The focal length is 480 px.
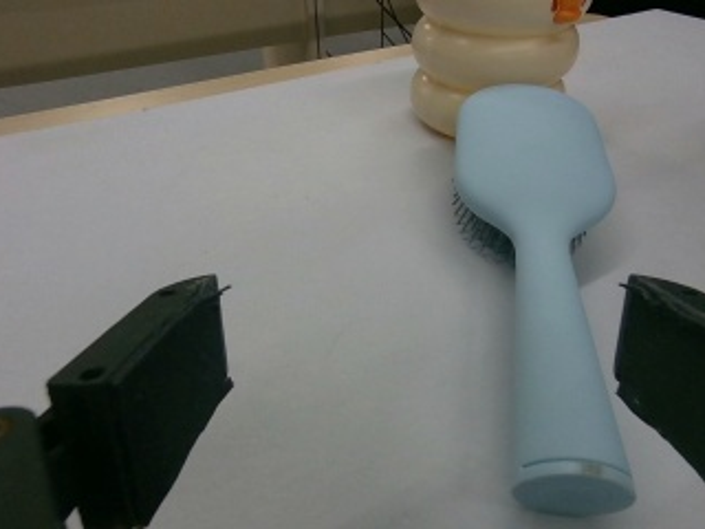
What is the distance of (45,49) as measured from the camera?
1380 millimetres

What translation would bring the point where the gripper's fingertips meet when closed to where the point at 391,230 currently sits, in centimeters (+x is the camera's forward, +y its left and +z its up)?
(13.0, -0.3, 2.5)

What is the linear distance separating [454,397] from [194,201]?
0.179 m

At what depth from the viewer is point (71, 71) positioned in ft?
4.712

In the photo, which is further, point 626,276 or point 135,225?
point 135,225

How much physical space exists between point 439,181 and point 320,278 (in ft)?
0.341

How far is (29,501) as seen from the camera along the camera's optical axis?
51 millimetres

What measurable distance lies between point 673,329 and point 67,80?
173.0 cm

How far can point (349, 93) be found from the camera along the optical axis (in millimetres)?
382

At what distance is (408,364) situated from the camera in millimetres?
178

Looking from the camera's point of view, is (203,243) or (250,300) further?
(203,243)

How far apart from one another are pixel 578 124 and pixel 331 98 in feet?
0.660

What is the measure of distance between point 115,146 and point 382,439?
271mm

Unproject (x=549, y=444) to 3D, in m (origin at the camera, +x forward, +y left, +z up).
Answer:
(0.123, -0.052, -0.048)

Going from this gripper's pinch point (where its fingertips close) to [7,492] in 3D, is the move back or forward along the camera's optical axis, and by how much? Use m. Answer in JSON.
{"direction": "back", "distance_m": 0.060}

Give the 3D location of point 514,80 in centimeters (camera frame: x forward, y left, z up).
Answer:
(27.0, -9.4, 10.6)

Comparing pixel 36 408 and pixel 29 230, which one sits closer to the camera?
pixel 36 408

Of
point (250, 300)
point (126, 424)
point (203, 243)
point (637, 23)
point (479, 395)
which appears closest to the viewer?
point (126, 424)

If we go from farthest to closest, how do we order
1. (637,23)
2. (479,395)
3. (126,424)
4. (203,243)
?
(637,23) > (203,243) > (479,395) > (126,424)

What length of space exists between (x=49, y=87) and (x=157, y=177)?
146.6cm

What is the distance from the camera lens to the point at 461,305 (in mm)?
201

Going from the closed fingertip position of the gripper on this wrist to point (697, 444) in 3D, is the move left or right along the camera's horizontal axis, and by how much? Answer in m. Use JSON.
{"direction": "right", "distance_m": 0.038}

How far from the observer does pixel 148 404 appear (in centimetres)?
7.1

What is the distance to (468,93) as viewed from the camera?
284mm

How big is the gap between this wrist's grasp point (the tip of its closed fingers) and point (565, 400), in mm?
56

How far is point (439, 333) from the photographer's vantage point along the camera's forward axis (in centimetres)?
18.9

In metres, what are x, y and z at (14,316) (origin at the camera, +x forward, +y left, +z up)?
(0.207, 0.140, -0.022)
